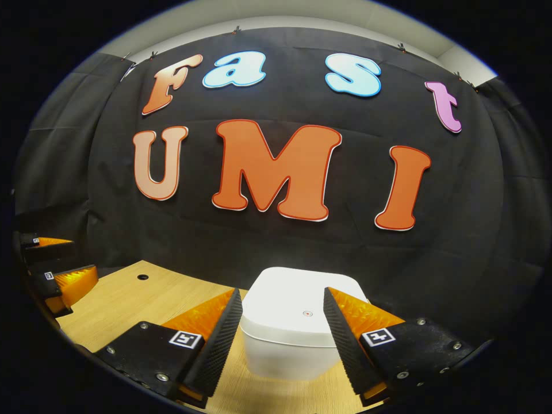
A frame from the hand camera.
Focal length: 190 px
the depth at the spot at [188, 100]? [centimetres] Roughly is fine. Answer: 48 cm
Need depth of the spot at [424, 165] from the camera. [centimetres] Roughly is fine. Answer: 41 cm
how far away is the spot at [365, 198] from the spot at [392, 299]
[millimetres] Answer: 539 mm
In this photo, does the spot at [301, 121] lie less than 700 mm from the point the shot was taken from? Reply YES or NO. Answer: YES
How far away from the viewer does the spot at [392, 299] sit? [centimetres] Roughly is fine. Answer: 57 cm
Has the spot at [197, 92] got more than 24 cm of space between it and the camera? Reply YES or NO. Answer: YES
